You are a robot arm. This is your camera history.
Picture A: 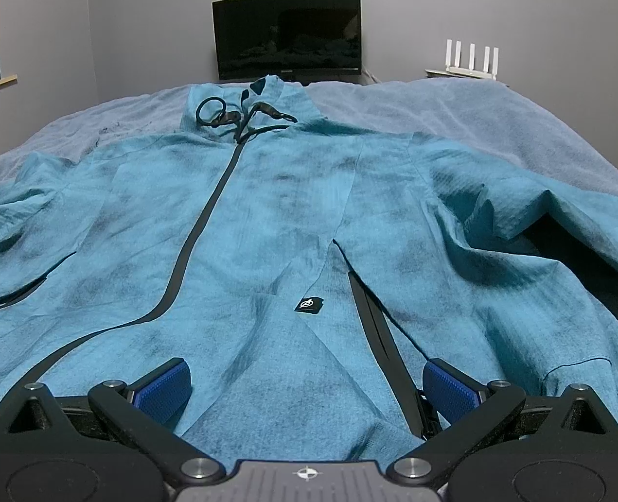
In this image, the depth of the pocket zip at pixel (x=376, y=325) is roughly 259 mm.
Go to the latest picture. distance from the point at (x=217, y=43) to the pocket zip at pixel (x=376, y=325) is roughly 2007 mm
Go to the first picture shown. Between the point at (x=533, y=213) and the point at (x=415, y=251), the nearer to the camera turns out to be the point at (x=533, y=213).
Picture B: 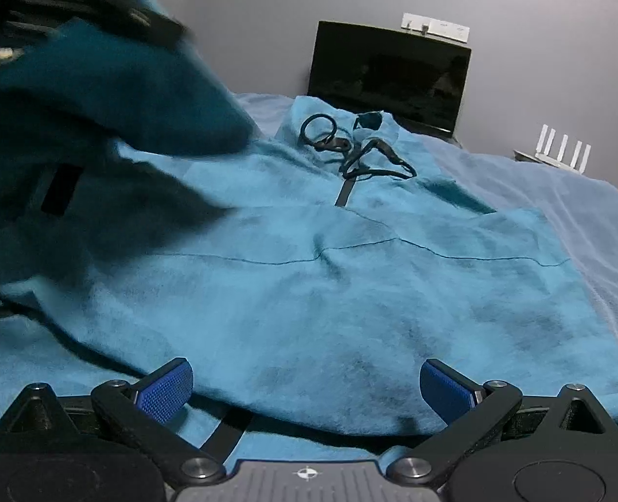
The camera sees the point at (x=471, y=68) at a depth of 1628 mm.
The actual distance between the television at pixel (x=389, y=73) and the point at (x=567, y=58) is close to 1012 mm.
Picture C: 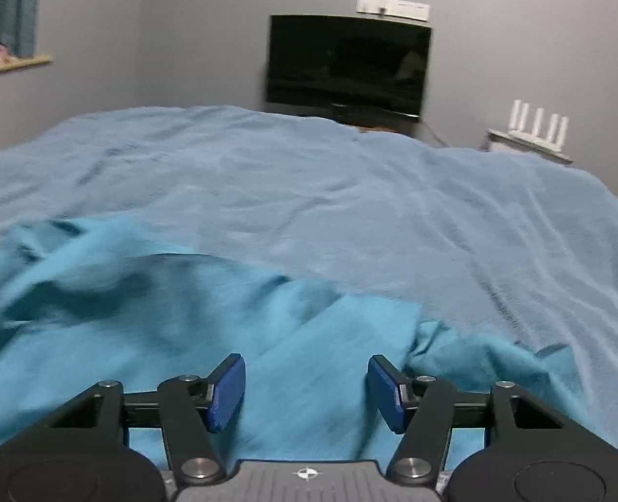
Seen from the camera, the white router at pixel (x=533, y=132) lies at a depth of 1505 mm.
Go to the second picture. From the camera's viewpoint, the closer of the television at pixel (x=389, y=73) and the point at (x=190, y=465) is the point at (x=190, y=465).
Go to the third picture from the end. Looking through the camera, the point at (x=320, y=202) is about 437 mm away.
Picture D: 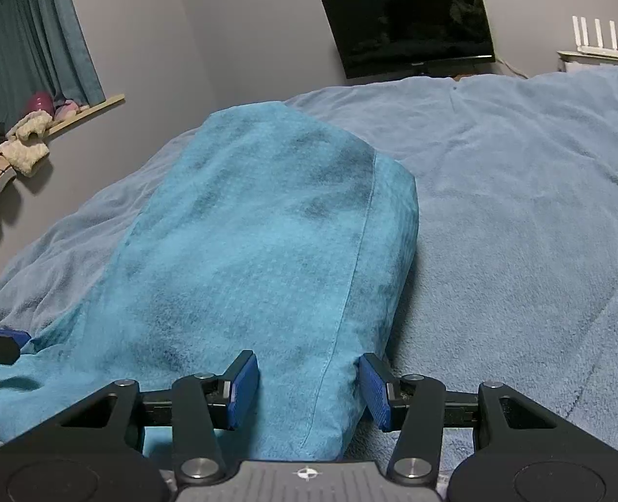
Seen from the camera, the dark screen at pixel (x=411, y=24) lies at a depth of 1526 mm.
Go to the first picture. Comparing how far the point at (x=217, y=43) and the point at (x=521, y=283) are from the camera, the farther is the point at (x=217, y=43).
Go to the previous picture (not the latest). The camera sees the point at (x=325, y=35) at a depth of 1527 mm.
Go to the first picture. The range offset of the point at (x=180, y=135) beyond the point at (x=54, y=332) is 354 mm.
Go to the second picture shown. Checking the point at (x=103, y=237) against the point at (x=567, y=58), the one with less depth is the point at (x=103, y=237).
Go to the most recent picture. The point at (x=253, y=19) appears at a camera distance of 2072 mm.
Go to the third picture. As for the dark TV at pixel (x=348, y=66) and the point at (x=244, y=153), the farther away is the dark TV at pixel (x=348, y=66).
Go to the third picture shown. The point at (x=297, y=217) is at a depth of 415 mm.
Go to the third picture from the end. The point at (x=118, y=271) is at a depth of 249 mm.
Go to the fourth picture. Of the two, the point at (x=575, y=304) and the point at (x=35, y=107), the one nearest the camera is the point at (x=575, y=304).
